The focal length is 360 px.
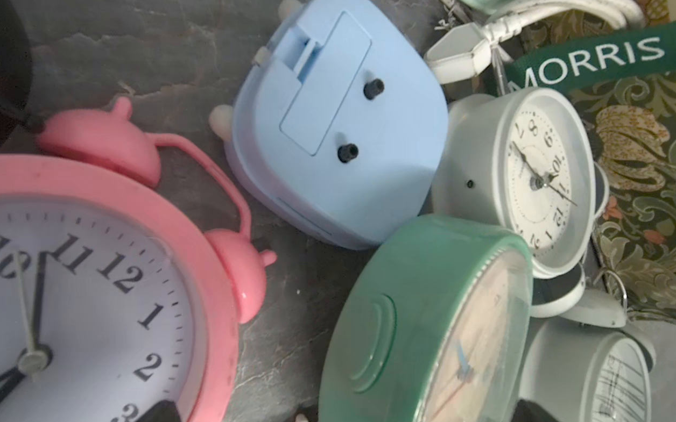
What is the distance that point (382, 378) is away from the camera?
0.117 metres

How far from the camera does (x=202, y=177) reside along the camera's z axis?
152mm

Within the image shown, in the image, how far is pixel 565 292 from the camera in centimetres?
21.1

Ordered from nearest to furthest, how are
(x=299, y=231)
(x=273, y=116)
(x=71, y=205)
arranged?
(x=71, y=205)
(x=273, y=116)
(x=299, y=231)

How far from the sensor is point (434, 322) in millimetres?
116

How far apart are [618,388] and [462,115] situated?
21.0 centimetres

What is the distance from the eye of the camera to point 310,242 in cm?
17.7

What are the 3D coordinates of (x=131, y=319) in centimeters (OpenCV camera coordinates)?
(-6.3, 3.1, 11.2)

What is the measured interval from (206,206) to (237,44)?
0.226ft

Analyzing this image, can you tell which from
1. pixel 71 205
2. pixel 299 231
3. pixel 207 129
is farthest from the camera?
pixel 299 231

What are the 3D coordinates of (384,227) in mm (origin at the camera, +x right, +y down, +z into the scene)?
(20, 7, 155)

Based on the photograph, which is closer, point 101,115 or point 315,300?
point 101,115

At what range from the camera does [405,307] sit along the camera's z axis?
0.400 feet

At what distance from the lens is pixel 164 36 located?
0.479ft

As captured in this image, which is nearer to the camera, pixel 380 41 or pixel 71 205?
pixel 71 205

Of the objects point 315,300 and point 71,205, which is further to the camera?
point 315,300

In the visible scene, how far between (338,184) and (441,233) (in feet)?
0.146

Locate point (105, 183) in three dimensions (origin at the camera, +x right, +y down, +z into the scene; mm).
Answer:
(-66, -7, 105)

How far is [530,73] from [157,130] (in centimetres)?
23.6

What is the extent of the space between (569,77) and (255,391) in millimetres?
261

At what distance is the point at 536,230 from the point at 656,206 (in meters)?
0.137

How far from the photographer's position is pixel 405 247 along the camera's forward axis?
13.7cm

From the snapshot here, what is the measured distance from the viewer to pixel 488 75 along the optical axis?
0.211 metres
